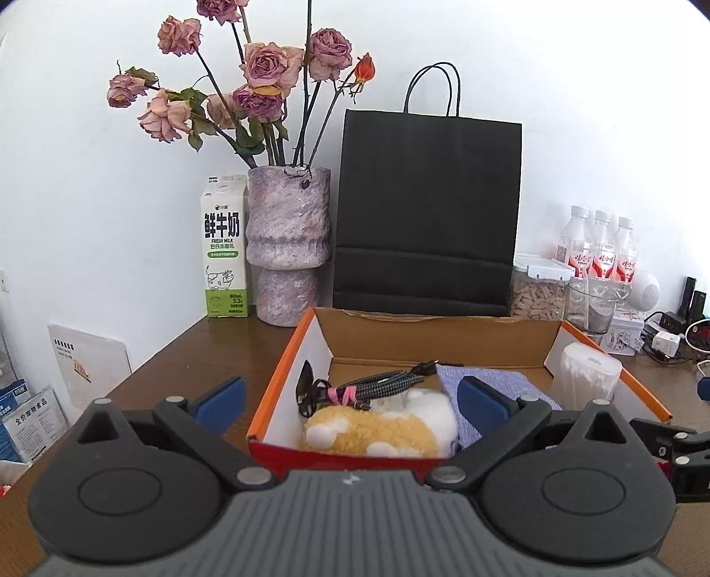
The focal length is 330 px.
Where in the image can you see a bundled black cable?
(377, 382)

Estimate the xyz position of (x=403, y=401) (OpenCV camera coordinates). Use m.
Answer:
(0.041, 0.084, 0.256)

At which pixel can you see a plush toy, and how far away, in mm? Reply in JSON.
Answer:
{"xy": [377, 426], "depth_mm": 210}

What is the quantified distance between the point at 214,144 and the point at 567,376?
65.4 centimetres

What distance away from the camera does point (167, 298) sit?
65.2cm

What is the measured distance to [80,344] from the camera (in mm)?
741

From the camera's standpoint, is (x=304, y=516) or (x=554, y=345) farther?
(x=554, y=345)

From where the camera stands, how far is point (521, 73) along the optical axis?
436mm

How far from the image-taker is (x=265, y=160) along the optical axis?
45.8 cm

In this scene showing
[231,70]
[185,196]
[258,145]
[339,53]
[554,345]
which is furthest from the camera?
[185,196]

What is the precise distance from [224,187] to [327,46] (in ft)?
0.884

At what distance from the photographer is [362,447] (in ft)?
0.655

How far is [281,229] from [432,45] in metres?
0.421

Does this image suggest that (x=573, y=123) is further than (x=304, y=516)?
Yes

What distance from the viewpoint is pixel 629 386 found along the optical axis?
0.227 meters

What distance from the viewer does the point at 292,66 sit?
1.050ft

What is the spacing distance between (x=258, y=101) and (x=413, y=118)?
8.34 inches

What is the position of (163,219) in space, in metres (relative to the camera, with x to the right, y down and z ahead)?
(-0.394, -0.163, 0.599)

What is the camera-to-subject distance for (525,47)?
417 mm
